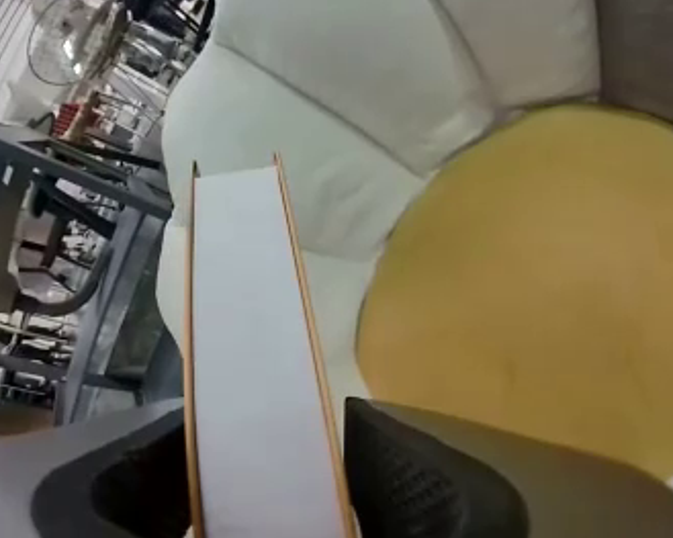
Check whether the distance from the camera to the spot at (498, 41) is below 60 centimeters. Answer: Yes.
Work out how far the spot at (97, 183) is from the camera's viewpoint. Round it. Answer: The camera is 36 centimeters from the spot at (97, 183).
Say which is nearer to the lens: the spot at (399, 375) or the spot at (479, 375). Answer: It's the spot at (479, 375).
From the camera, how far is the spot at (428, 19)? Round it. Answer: Somewhere near 23 centimeters.
